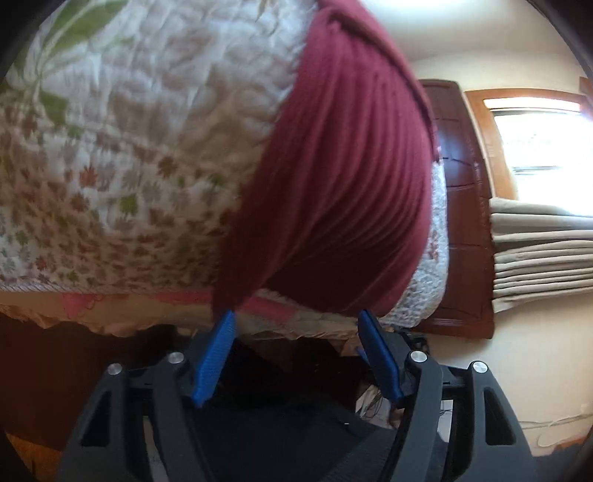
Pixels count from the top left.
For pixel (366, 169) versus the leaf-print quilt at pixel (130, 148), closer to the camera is the leaf-print quilt at pixel (130, 148).
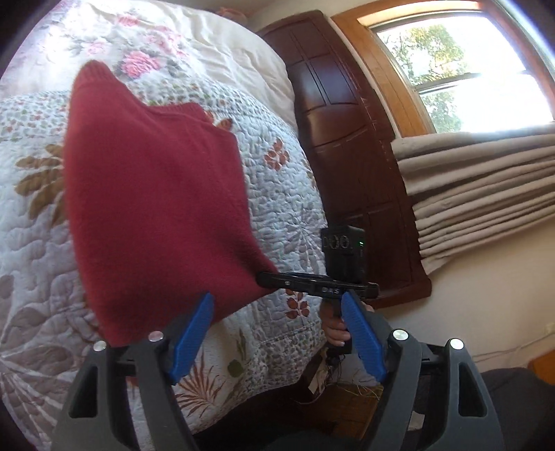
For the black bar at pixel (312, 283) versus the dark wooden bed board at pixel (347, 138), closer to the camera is the black bar.
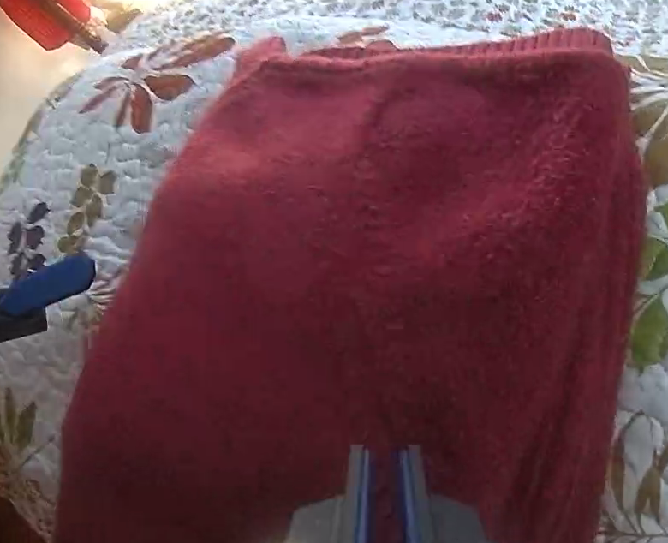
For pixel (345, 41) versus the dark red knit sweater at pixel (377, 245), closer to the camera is the dark red knit sweater at pixel (377, 245).
